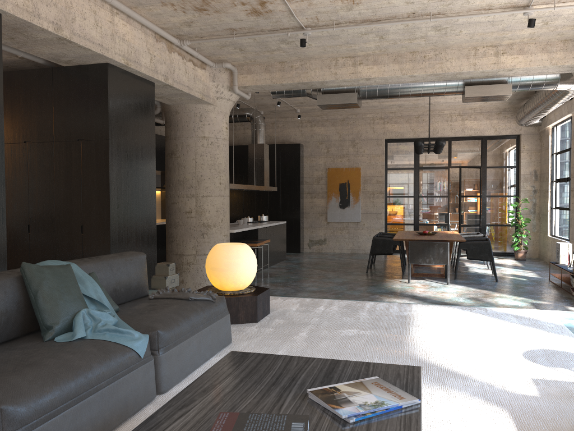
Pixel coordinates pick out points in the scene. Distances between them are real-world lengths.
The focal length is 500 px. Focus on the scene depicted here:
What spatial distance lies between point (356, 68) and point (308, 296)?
3544mm

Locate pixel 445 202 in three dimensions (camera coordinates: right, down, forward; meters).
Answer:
(4.23, -0.34, 13.29)

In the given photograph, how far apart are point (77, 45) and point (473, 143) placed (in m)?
10.7

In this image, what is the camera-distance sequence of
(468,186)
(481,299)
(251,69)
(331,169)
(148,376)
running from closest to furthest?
(148,376) → (481,299) → (251,69) → (468,186) → (331,169)

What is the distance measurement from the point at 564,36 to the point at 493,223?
7089 mm

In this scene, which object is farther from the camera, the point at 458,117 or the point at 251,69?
the point at 458,117

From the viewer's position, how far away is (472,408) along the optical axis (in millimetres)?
2492

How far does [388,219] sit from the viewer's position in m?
13.7

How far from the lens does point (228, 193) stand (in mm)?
8480

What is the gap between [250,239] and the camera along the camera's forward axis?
980 cm

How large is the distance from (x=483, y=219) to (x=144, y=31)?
33.2 feet

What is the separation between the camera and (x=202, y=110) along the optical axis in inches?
315

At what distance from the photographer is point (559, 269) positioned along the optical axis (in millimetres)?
10466

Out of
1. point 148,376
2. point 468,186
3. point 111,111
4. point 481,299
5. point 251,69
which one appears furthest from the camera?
point 468,186

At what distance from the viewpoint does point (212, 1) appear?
5410mm

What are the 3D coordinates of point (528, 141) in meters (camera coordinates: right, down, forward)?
(6.06, -1.87, 12.49)

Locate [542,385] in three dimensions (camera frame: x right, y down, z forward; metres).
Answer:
(1.44, 0.96, 2.80)

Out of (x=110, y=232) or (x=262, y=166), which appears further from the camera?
(x=262, y=166)

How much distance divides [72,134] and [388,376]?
191 inches

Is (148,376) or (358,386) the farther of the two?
(148,376)

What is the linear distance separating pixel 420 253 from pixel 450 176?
11.3 m

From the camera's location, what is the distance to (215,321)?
132 inches

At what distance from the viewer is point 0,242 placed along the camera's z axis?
406 centimetres
